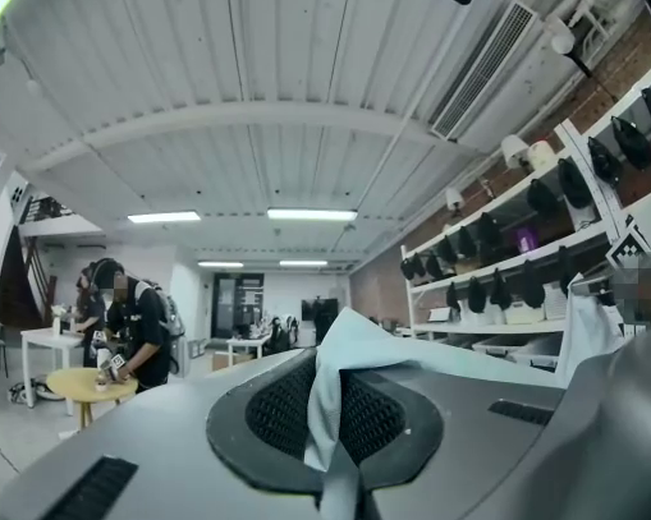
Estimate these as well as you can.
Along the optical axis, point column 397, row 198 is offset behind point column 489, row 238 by 178 cm.
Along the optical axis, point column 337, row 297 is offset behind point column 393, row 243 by 181 cm.
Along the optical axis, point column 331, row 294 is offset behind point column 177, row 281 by 166 cm.
